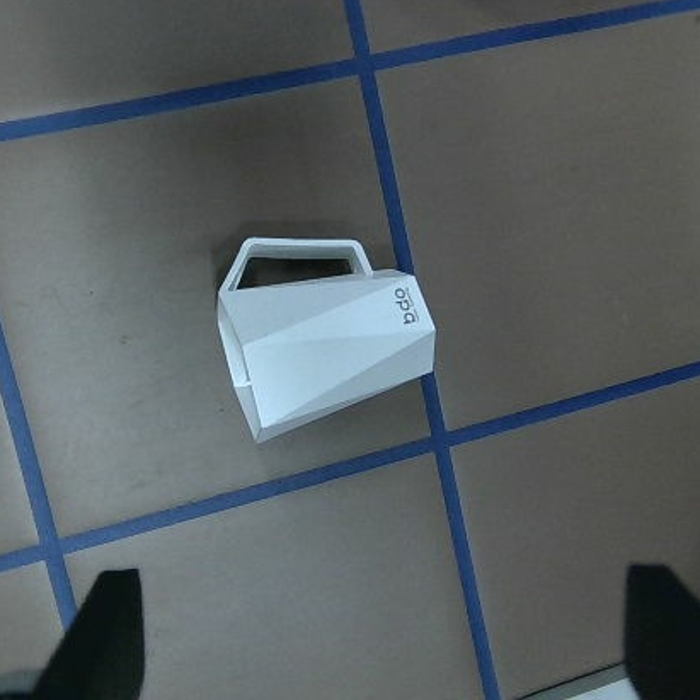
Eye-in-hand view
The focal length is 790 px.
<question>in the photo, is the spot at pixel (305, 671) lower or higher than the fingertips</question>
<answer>lower</answer>
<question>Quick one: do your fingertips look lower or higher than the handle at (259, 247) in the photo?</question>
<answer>lower</answer>
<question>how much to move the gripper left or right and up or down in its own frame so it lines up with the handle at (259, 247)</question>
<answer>left: 5.1 cm, up: 5.3 cm</answer>
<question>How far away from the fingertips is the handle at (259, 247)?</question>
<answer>30.6 cm</answer>
